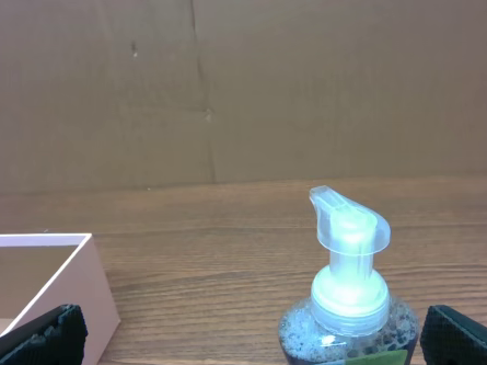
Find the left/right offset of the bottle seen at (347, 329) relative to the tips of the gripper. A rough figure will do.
5 centimeters right
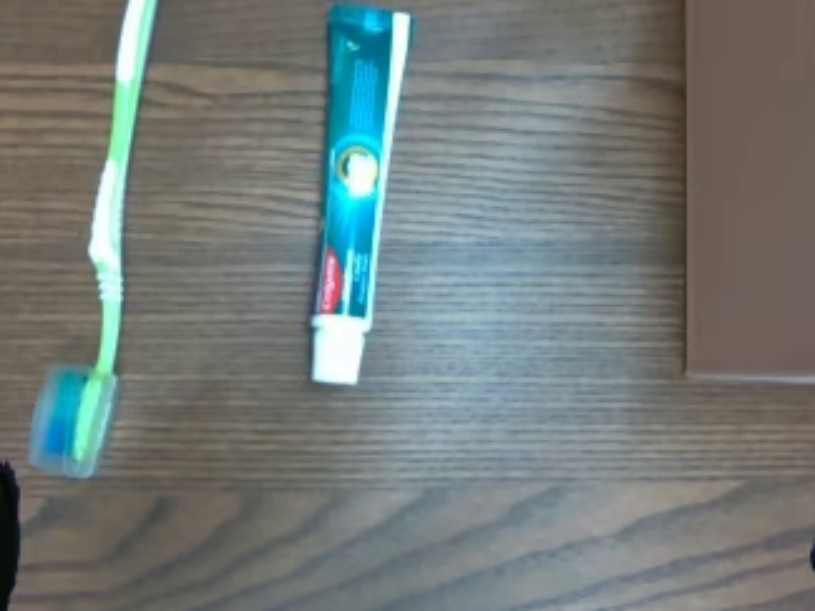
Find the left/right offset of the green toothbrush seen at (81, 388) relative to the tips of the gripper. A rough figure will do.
12 centimeters left
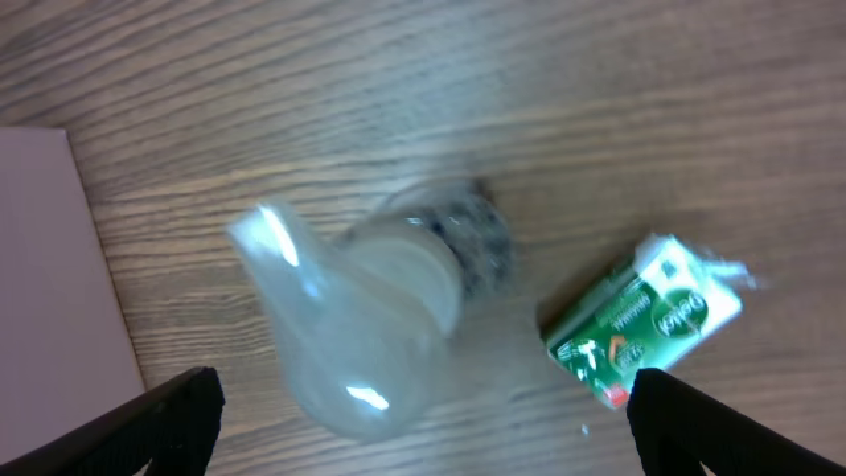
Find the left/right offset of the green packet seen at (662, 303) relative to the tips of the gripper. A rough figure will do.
12 centimeters right
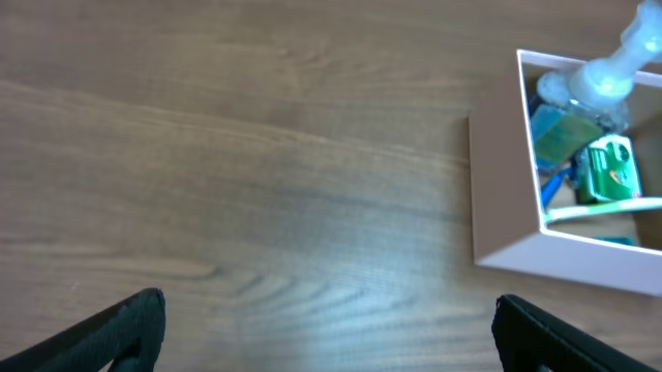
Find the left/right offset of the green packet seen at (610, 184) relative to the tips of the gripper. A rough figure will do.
29 centimeters right
